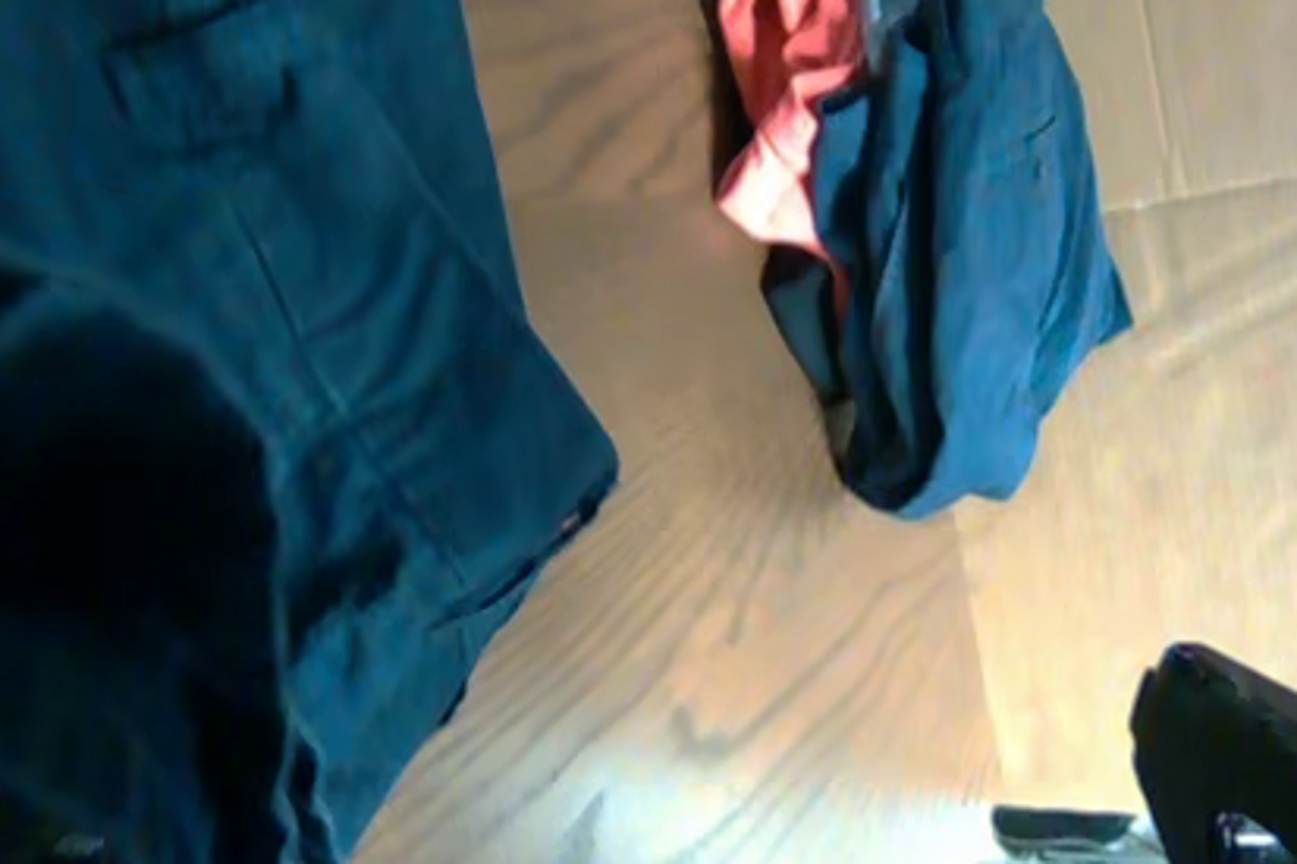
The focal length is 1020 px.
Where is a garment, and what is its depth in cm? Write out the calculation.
Location: (789, 7)
Opposite edges: (730, 55), (858, 61)
Size in the image = sqrt((858 - 730)^2 + (61 - 55)^2) = 128 px
Actual size: about 5.7 cm
Distance = focal length * actual size / size in the image = 1020 * 5.7 / 128 = 45.4 cm
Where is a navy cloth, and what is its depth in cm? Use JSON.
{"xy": [956, 196], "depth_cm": 43.4}
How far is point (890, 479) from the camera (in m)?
0.502
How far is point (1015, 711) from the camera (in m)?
0.708
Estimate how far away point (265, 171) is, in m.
0.185
